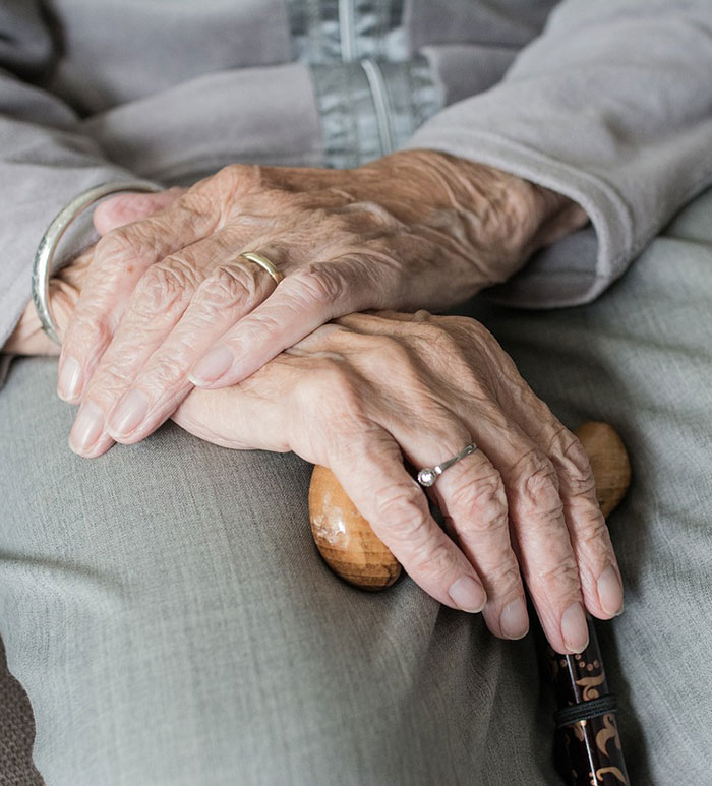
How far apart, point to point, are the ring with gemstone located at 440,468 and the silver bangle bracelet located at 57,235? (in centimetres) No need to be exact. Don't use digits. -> Nineteen centimetres
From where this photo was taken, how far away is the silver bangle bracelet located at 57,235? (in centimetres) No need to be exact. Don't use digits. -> Forty-eight centimetres
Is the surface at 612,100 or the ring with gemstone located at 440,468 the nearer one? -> The ring with gemstone located at 440,468
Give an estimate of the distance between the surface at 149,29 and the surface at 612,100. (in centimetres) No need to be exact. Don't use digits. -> Twenty-three centimetres
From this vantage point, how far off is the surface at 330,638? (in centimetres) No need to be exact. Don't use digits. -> Thirty-nine centimetres
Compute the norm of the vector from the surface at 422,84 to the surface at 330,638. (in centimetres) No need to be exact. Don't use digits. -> Thirty-three centimetres
